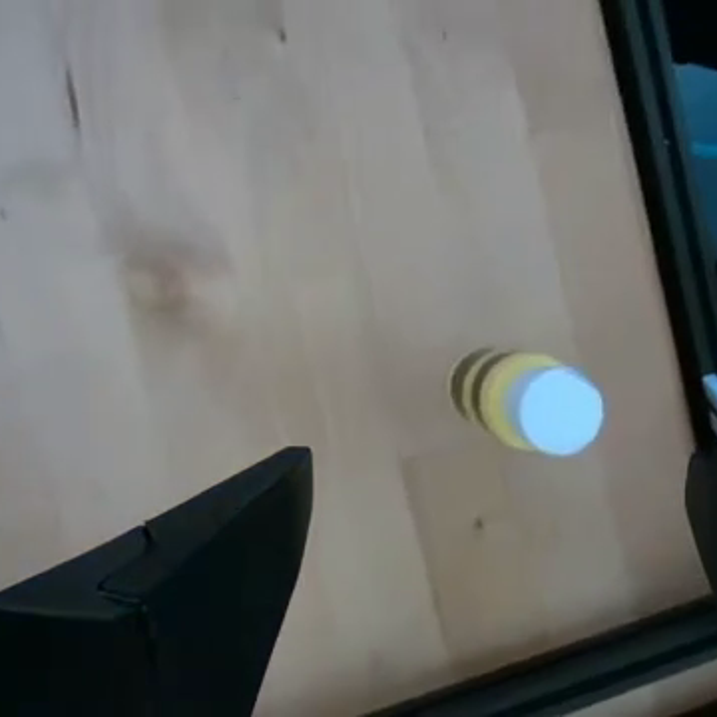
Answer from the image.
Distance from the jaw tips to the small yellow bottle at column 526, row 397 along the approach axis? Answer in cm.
8.4 centimetres.
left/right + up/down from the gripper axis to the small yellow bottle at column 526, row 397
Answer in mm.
Right by 16 millimetres; down by 20 millimetres.
